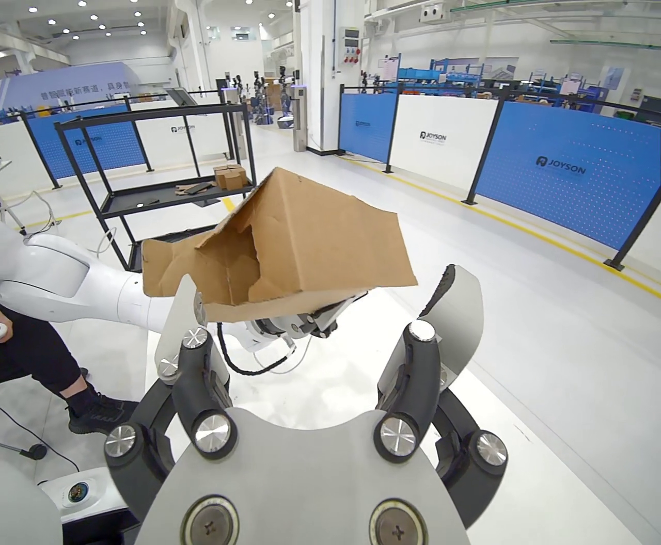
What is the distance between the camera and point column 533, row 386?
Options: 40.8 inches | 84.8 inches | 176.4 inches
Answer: 40.8 inches
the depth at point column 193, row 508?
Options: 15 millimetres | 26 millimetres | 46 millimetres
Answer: 46 millimetres
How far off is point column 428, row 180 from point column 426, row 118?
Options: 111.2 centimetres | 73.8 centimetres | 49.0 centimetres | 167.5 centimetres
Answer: 73.8 centimetres
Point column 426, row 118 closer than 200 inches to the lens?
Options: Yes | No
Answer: Yes
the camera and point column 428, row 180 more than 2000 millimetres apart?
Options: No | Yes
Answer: Yes
